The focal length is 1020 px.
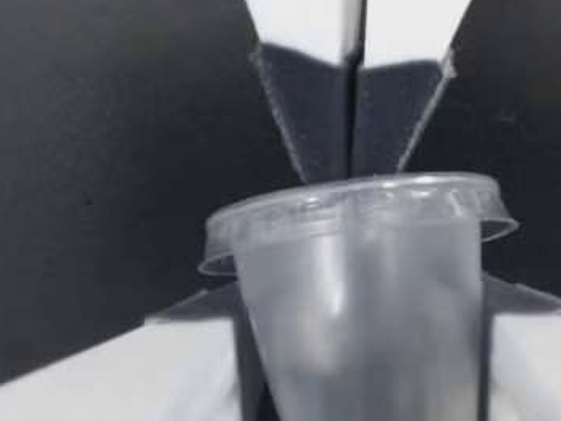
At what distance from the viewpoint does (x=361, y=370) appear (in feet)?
0.34

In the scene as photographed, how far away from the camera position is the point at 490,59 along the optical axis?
6.72 inches

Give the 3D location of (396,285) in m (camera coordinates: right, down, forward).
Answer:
(0.012, 0.008, 0.104)

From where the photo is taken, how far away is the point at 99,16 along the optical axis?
7.12 inches

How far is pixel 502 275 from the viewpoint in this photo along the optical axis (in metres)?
0.15

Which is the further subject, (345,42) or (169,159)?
(169,159)

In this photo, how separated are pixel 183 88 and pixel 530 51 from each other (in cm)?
5.9

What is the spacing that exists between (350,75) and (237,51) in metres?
0.06

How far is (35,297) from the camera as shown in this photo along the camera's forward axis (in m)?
0.16

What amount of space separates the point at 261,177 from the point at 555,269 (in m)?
0.05

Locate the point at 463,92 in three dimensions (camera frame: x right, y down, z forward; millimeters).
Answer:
(30, -20, 168)

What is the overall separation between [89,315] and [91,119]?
3.5 centimetres

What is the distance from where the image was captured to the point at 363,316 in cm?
10.4

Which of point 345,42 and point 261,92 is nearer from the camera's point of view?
point 345,42

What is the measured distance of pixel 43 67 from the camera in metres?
0.18

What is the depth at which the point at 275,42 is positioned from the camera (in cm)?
12.3

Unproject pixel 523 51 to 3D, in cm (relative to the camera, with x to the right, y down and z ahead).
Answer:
(4.1, -2.7, 17.1)

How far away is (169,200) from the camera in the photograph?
16.4cm

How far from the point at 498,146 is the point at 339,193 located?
0.218 feet

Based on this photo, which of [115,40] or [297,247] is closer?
[297,247]

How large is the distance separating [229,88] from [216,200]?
0.069 ft
